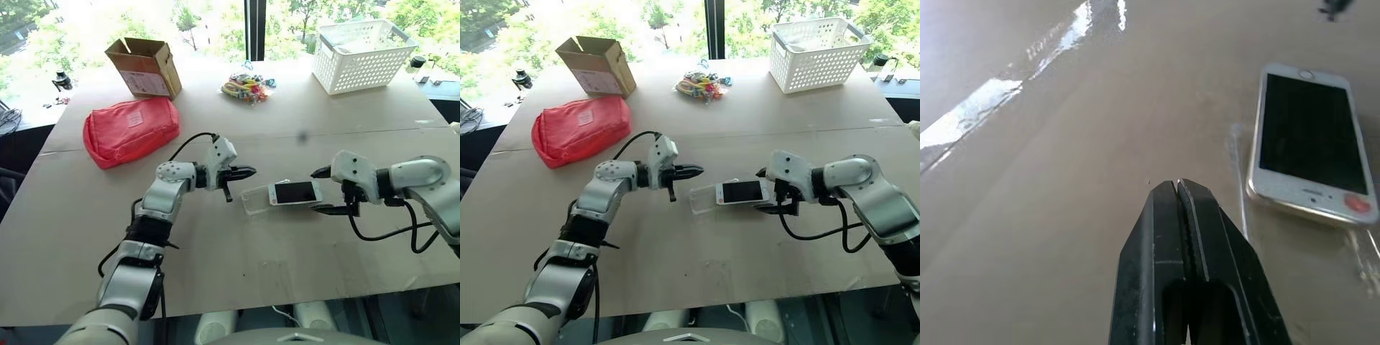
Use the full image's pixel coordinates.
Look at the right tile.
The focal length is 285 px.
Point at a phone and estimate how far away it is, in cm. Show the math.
Location: (1311, 140)
Edges: (1253, 137), (1365, 153)
Size in the image = √((1365 - 1253)² + (153 - 137)²) = 113 px
True size ≈ 5.8 cm
Distance = focal length · true size / size in the image = 285 · 5.8 / 113 = 14.6 cm
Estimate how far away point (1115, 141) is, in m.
0.158
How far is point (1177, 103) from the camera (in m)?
0.179
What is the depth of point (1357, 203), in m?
0.125
